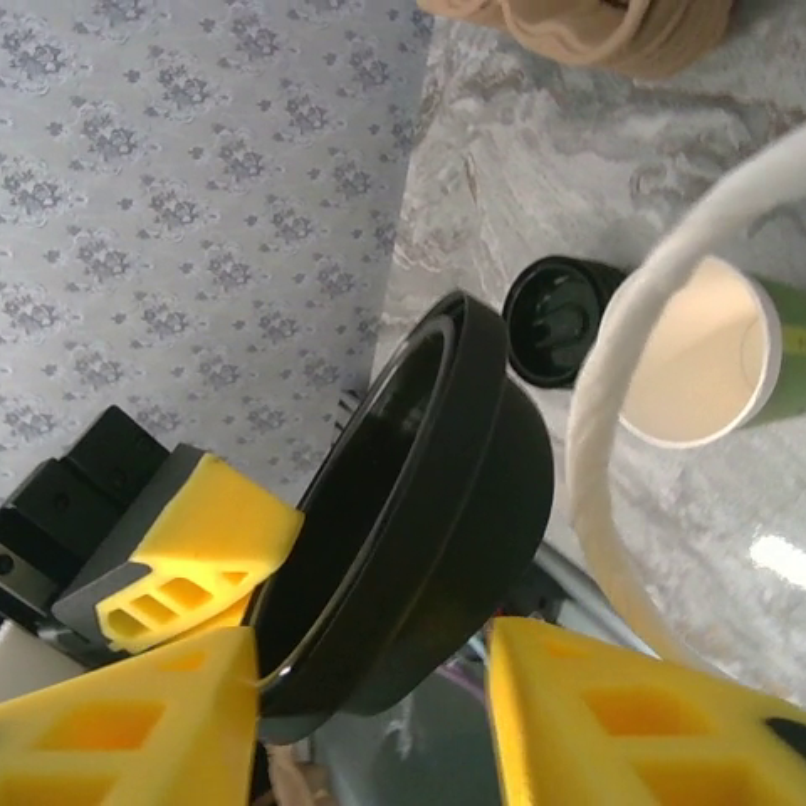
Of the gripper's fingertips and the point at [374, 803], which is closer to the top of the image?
The gripper's fingertips

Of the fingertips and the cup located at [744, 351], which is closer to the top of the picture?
The cup located at [744, 351]

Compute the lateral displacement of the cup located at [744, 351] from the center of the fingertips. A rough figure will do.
Right by 9 inches

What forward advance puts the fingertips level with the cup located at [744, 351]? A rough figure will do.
11 inches

